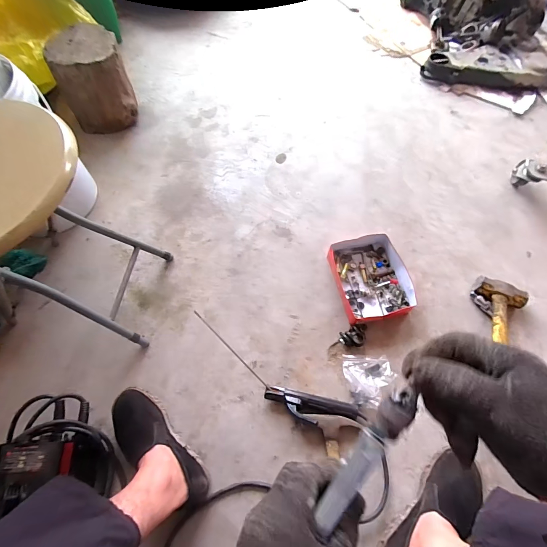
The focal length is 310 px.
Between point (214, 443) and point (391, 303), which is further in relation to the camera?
point (391, 303)

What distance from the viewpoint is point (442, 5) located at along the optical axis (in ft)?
4.093

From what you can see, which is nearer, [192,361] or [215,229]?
[192,361]

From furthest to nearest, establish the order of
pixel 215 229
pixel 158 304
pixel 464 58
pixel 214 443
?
1. pixel 464 58
2. pixel 215 229
3. pixel 158 304
4. pixel 214 443

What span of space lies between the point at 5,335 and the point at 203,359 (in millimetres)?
472

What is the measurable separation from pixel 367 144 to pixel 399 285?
1.638ft

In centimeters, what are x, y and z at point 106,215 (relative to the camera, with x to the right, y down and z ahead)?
(-48.9, -17.0, 91.9)

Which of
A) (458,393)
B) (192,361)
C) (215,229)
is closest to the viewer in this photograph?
(458,393)

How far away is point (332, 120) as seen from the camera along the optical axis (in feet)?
3.430

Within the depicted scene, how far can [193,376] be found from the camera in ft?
2.284

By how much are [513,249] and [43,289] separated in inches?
42.92

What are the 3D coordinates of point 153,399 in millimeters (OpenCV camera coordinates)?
(-246, 259, 644)

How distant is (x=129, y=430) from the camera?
0.620 meters

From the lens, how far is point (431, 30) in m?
1.233

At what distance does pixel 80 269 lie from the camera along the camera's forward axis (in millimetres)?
834

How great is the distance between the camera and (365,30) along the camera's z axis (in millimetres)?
1259

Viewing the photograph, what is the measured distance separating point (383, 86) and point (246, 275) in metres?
0.888

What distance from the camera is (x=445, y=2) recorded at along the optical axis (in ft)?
4.065

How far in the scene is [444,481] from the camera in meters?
0.559

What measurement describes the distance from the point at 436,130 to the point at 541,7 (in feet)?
1.948

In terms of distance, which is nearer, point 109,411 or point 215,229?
point 109,411

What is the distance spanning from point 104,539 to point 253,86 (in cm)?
129.3

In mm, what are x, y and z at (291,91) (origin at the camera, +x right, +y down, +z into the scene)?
(64, -653, 1121)
